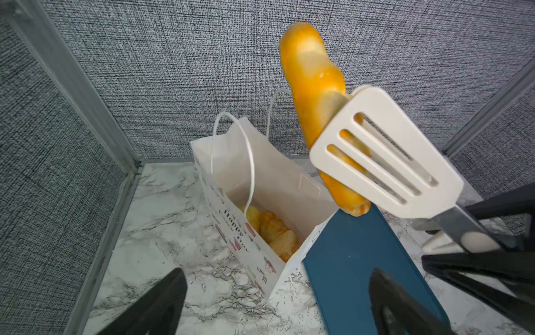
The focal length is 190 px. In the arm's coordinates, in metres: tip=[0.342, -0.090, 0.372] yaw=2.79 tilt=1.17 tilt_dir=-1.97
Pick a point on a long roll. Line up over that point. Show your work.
Long roll: at (313, 73)
Going straight down, the gripper lands at: (254, 325)
Offset right in the image ≈ 0.019 m
Offset up in the image ≈ 0.096 m
Image right, in the arm's axes = (cos(yaw), sin(yaw)) = (cos(2.79), sin(2.79)) = (-0.939, 0.344)
Image up, in the arm's axes = (-sin(yaw), cos(yaw)) = (-0.344, -0.939)
Move = offset right * image right + offset up * image up = 0.019 * (-0.939, 0.344) + 0.096 * (-0.344, -0.939) = (-0.051, -0.084) m
New position = tip + move = (0.342, -0.090) + (-0.051, -0.084) = (0.291, -0.174) m
Distance to move = sqrt((-0.051)^2 + (-0.084)^2) = 0.098 m
Lined up before the move (within 0.02 m)? 0.098 >= 0.02, so no
